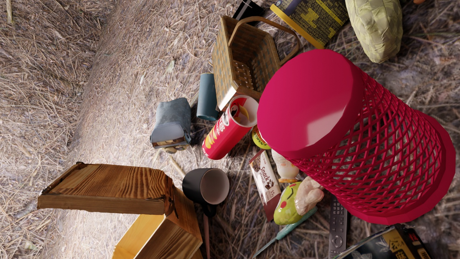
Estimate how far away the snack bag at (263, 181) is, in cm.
69.1
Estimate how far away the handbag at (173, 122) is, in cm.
102.3
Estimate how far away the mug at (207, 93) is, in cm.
93.6
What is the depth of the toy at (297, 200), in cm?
57.2
